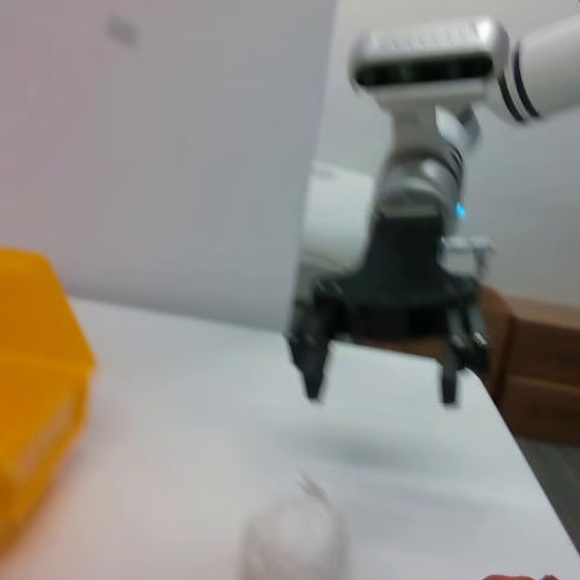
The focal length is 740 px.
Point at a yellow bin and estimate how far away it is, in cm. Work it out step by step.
Pixel: (15, 357)
Edge pixels: (15, 250), (15, 530)
Apparent size = 530 - 250 = 280 px
Physical size ≈ 15.5 cm
Distance from the camera = focal length * physical size / apparent size = 740 * 15.5 / 280 = 41.0 cm
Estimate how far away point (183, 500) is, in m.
0.44
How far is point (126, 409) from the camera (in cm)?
54.3
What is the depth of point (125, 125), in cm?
76.6
